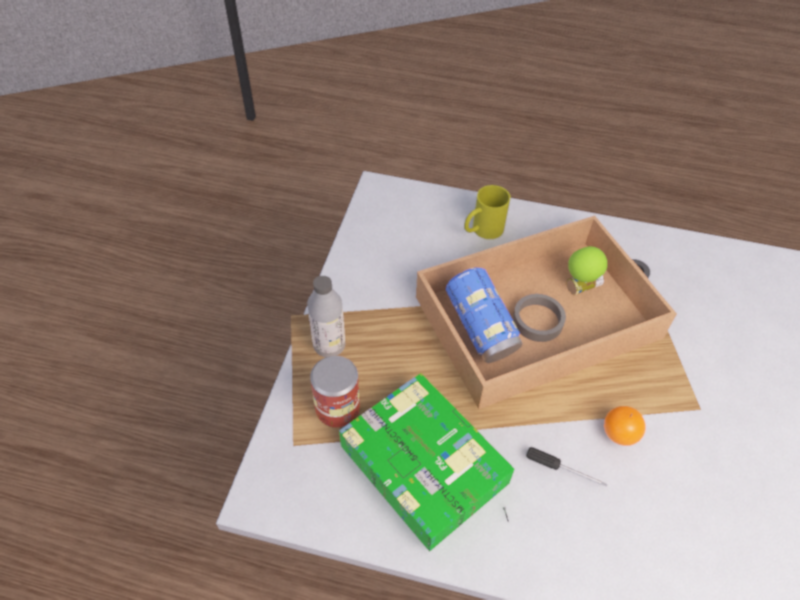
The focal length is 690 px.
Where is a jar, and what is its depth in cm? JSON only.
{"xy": [484, 315], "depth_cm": 115.3}
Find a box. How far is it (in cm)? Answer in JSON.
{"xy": [426, 460], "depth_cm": 104.3}
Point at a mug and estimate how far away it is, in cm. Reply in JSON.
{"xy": [489, 217], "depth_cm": 135.6}
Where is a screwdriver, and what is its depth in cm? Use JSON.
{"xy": [554, 463], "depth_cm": 108.6}
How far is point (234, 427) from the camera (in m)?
1.997
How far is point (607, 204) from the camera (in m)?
2.594
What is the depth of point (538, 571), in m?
1.003
